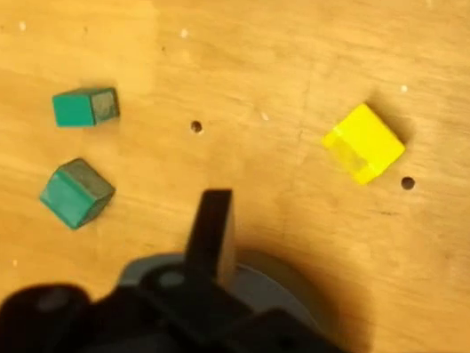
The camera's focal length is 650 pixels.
Centring the bright yellow block near (364, 145) horizontally in the frame: does it need to travel right or left? Answer: Left
Does the bright yellow block near (364, 145) measure under 6 cm across? Answer: Yes
